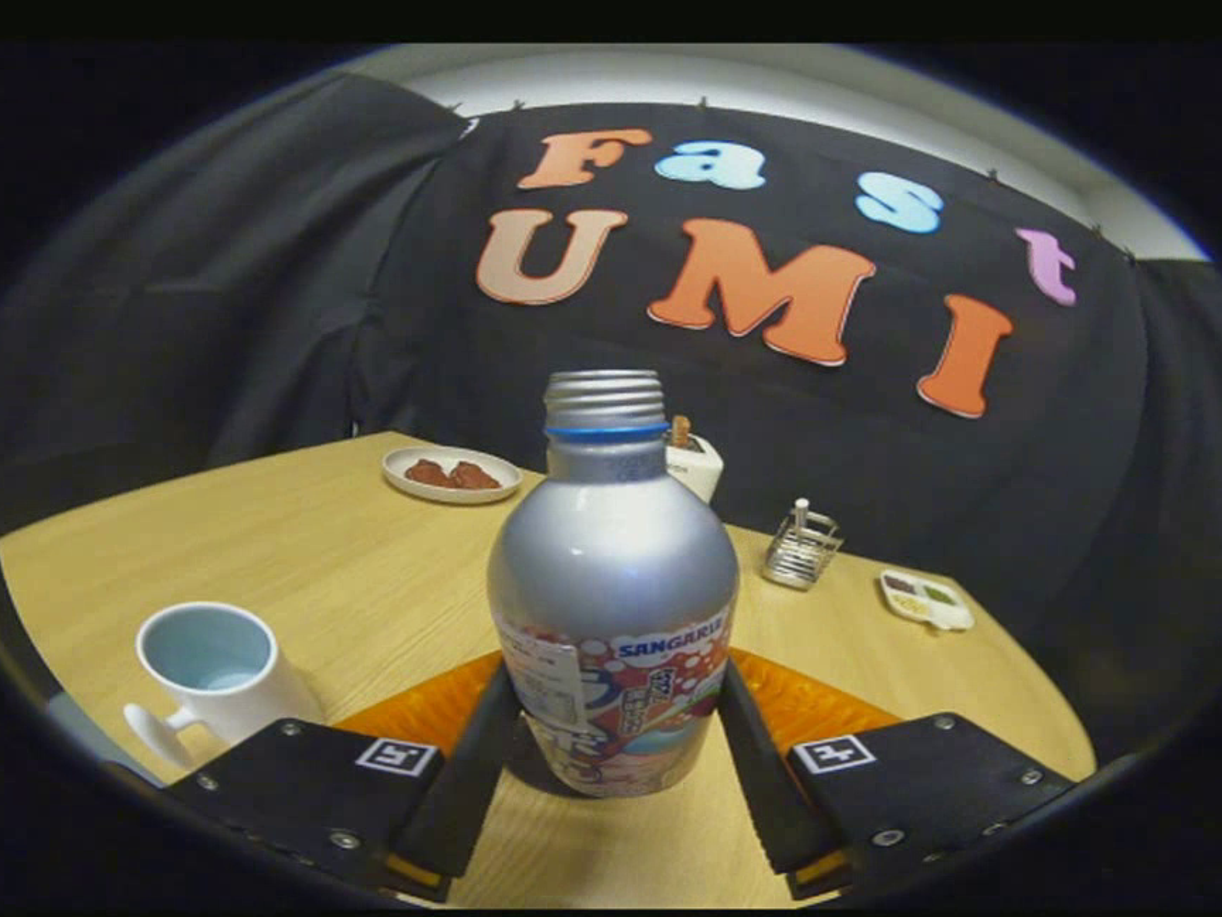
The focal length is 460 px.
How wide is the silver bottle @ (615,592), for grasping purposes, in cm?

Approximately 6.3 cm.

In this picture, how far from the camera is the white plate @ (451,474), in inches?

Roughly 27.8 in from the viewpoint.

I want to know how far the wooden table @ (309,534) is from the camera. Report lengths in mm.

The camera is 415 mm from the wooden table @ (309,534).

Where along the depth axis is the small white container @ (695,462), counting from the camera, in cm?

It's about 58.5 cm away.

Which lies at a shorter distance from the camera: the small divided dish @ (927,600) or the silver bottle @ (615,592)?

The silver bottle sits closer.

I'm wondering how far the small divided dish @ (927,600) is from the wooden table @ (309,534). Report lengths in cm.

Estimated: 88.6 cm.

